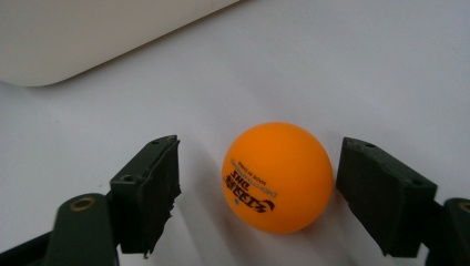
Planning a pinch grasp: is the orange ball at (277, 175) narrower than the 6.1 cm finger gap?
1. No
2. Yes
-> 2. Yes
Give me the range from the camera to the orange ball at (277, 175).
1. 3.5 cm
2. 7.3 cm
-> 2. 7.3 cm
